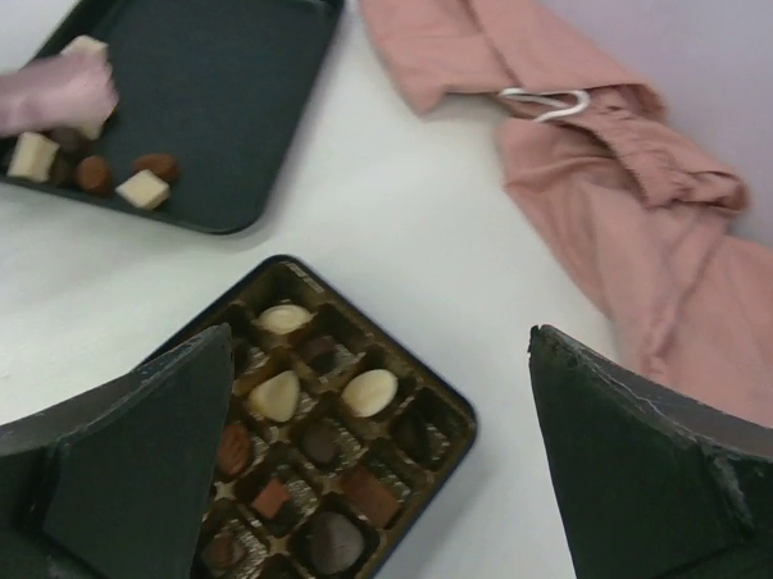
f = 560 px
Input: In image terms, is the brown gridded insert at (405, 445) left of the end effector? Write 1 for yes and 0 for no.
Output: 0
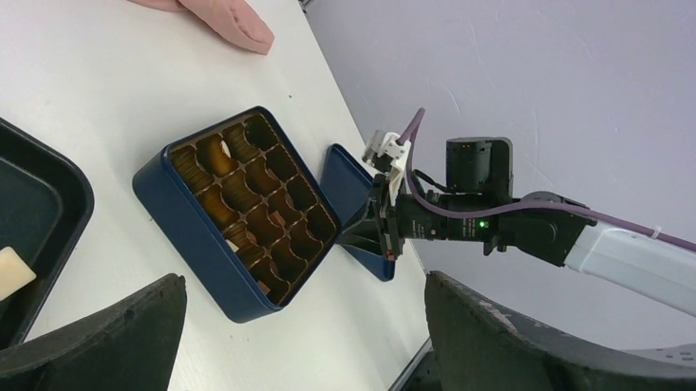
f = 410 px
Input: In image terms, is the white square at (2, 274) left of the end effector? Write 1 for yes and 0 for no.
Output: 1
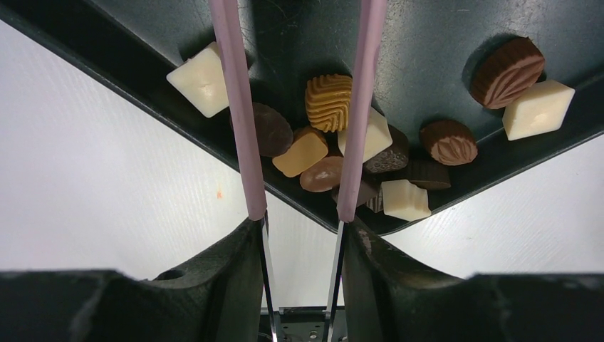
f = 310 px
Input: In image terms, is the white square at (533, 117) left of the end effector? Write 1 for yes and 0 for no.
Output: 0
